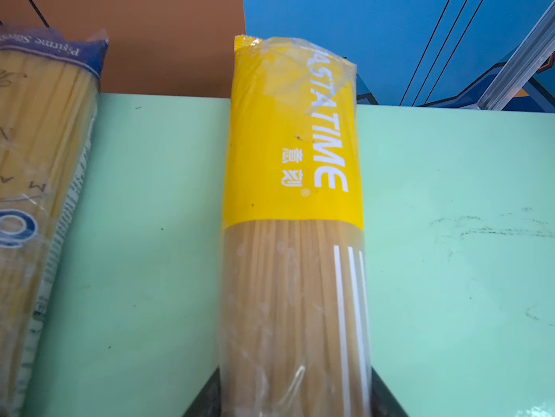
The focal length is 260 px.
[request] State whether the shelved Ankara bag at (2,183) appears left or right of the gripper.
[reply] left
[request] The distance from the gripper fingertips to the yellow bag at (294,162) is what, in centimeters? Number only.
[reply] 8.6
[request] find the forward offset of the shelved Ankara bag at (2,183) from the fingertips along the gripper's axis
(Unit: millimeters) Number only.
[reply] 54
